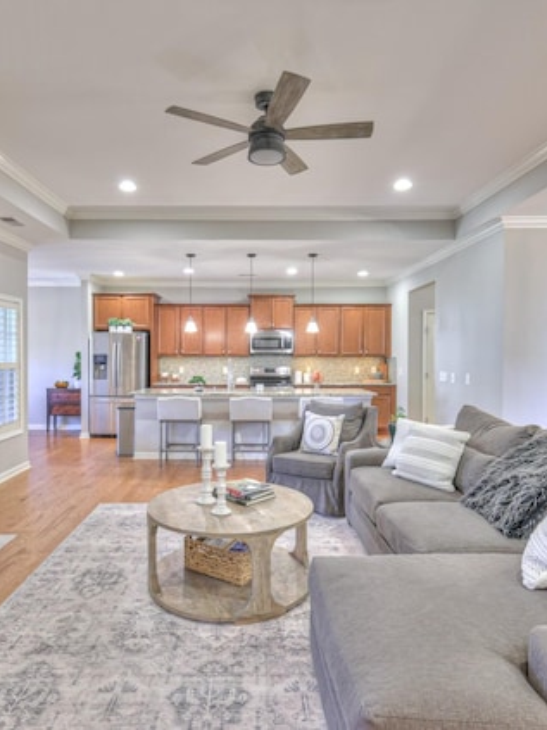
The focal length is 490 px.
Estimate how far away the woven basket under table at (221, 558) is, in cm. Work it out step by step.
Opposite edges: (183, 559), (251, 565)
Actual span ≈ 39.3 cm
Span in pixels = √((251 - 183)² + (565 - 559)²) = 68 px
Distance from the camera = focal length × actual span / span in pixels = 490 × 39.3 / 68 = 283.2 cm
